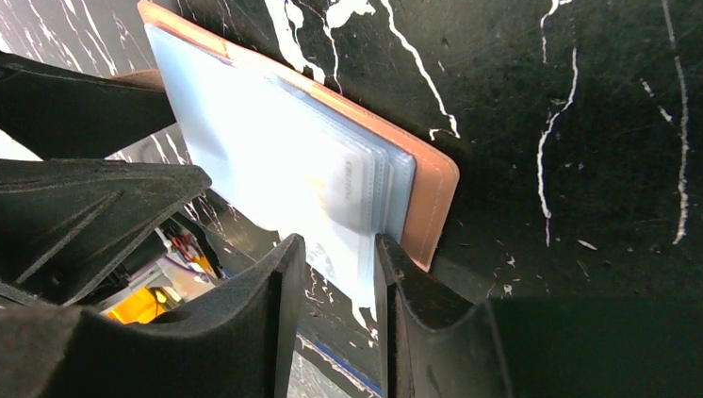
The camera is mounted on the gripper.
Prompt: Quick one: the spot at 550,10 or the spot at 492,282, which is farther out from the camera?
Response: spot at 492,282

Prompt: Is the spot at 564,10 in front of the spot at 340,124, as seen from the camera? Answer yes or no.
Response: yes

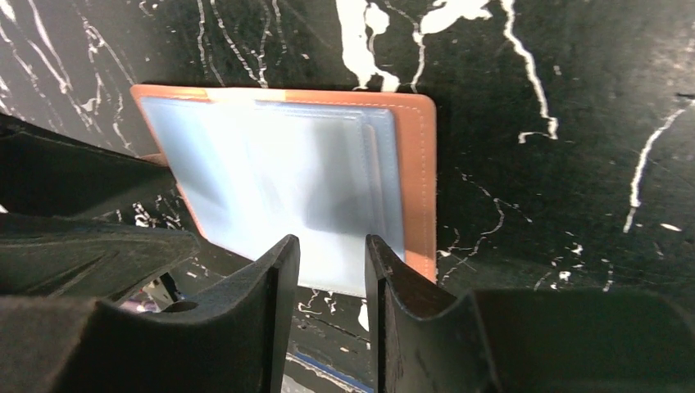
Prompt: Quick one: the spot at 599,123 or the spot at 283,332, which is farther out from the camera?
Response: spot at 283,332

